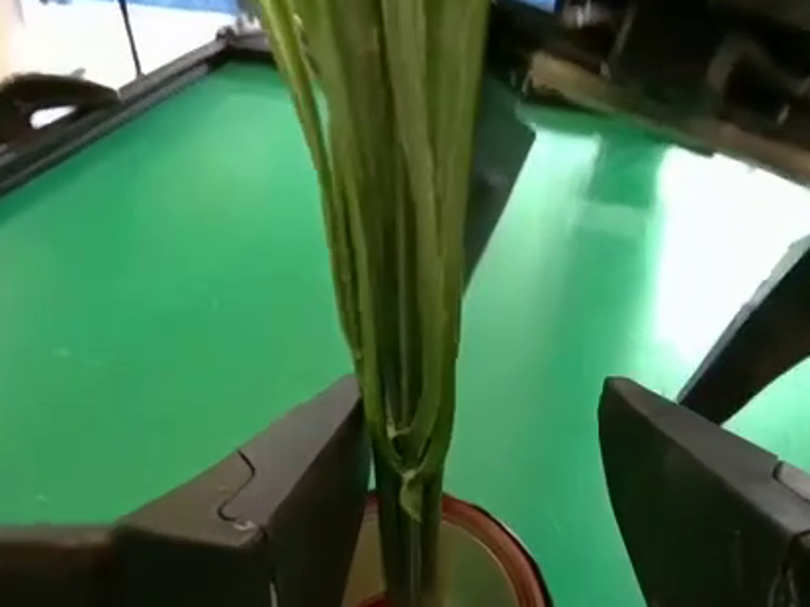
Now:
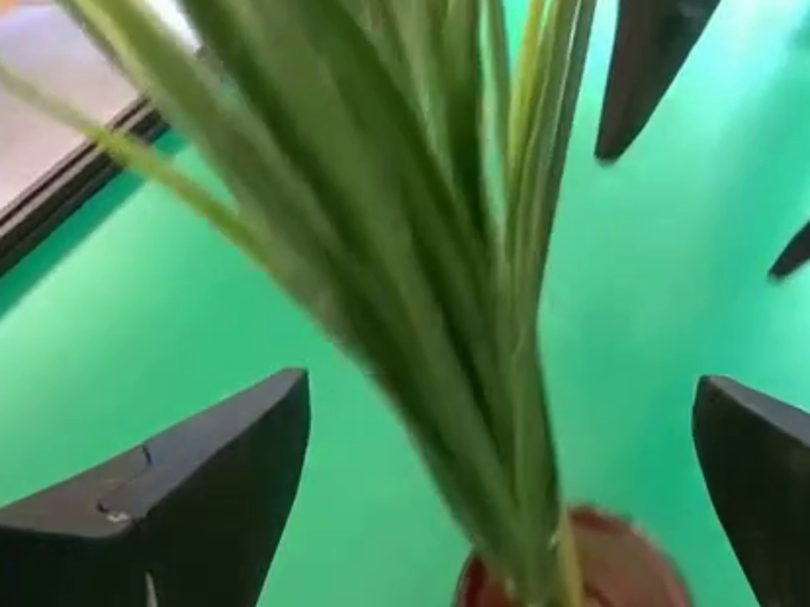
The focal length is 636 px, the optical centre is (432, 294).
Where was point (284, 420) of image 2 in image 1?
on the gripper
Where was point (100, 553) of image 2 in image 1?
on the gripper
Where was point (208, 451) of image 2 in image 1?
on the gripper
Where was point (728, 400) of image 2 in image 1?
on the gripper
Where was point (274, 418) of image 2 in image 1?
on the gripper
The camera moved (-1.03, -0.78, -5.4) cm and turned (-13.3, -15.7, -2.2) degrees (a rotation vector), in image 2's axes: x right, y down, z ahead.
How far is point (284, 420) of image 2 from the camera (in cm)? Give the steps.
In image 1: it moves with the camera, so can't triangulate
Estimated depth ≈ 9.9 cm
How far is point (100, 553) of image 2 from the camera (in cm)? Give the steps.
In image 1: it moves with the camera, so can't triangulate
Estimated depth ≈ 5.5 cm
